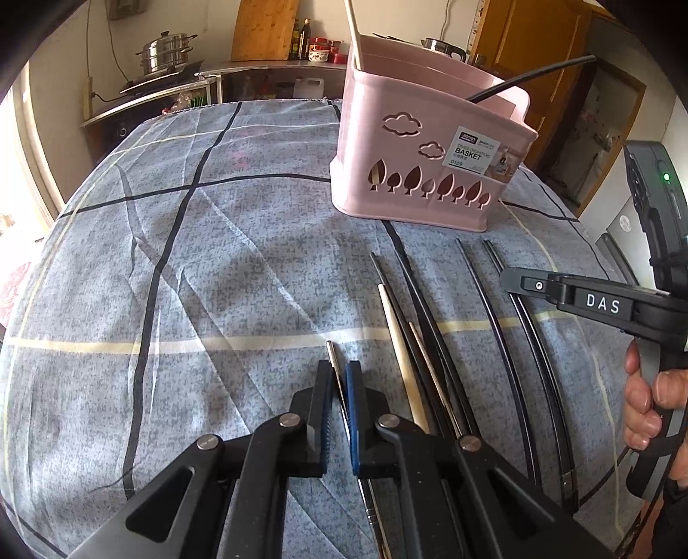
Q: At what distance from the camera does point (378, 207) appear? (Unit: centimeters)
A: Somewhere near 19.4 cm.
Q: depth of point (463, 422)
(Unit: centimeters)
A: Close to 11.7 cm.
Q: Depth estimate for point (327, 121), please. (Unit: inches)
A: 12.2 in, roughly.
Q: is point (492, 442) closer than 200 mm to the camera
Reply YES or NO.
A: YES
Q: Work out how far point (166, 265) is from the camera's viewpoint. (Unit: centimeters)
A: I'd say 14.5 cm.
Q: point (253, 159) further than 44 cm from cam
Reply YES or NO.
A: NO
